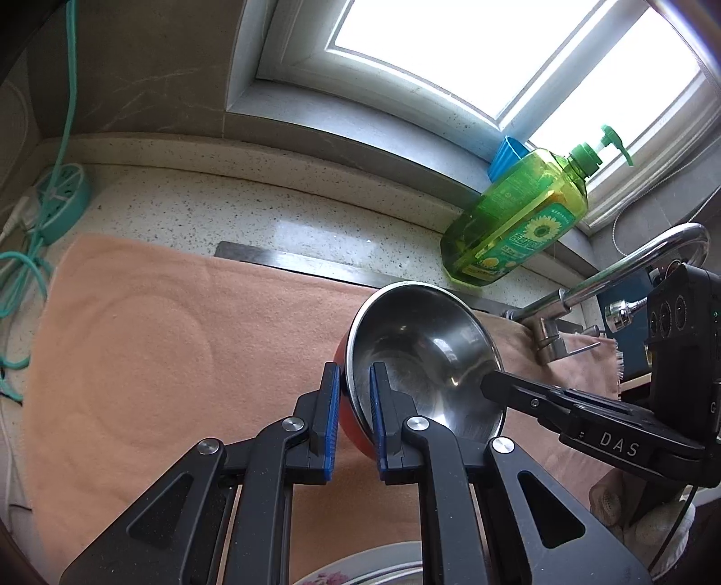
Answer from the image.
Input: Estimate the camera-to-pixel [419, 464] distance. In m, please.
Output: 0.065
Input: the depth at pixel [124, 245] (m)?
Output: 0.180
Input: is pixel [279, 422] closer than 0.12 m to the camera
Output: yes
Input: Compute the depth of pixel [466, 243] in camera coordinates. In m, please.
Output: 0.321
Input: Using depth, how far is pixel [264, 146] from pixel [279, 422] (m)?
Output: 0.296
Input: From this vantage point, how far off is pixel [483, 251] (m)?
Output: 0.298
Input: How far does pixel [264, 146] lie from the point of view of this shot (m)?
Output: 0.268
